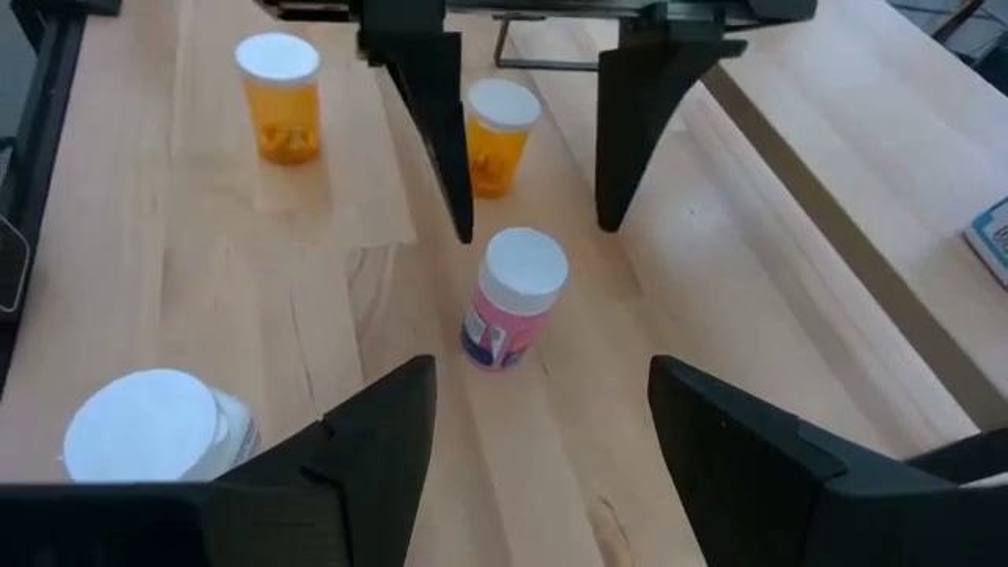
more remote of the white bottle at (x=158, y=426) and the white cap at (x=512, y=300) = The white cap
